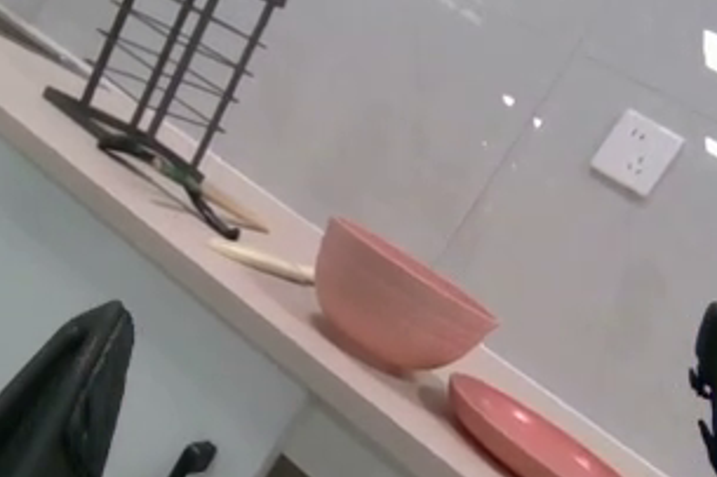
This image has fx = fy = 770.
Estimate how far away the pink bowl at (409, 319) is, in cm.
53.7
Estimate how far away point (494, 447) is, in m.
0.49
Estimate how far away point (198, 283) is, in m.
0.51
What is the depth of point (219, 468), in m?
0.51
